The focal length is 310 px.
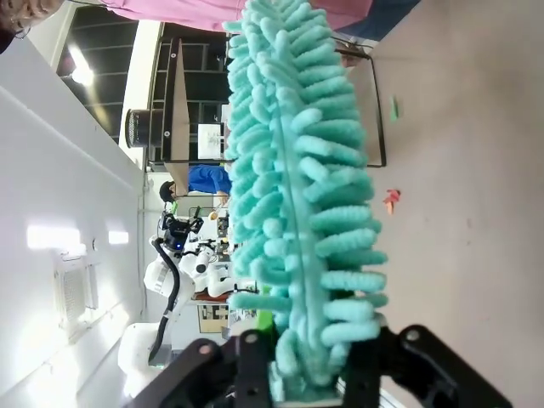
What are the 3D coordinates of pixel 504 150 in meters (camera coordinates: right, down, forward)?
(0.239, -0.063, 0.242)

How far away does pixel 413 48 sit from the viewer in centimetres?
36.6

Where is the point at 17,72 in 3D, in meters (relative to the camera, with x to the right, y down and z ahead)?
(-1.822, -1.024, 1.545)

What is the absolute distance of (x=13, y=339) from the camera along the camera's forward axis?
1.67m

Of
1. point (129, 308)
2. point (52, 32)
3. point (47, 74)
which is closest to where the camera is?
point (47, 74)

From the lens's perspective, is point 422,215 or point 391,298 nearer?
point 422,215

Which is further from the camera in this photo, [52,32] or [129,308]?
[129,308]

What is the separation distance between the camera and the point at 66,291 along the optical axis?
275.8 cm

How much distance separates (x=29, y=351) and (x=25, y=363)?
0.12m

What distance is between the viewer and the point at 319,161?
0.357 ft

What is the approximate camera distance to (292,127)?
4.35 inches

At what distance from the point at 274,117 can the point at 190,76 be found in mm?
5776

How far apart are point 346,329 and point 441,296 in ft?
1.06

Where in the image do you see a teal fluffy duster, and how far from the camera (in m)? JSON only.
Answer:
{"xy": [297, 188], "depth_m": 0.107}

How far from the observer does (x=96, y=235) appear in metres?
3.60

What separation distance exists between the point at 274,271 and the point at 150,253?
623.3 cm

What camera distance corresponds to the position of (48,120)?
2178 millimetres

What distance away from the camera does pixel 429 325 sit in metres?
0.36
